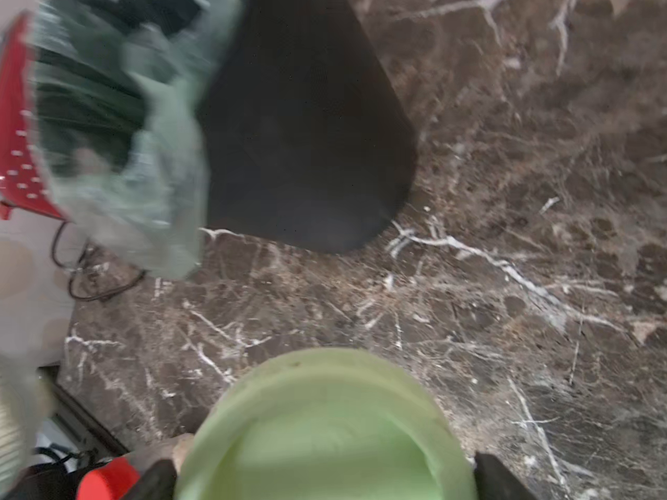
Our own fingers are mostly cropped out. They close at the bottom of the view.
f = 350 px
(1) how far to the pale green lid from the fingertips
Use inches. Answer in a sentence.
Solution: From the end effector fingertips to the pale green lid it is 0.2 inches.
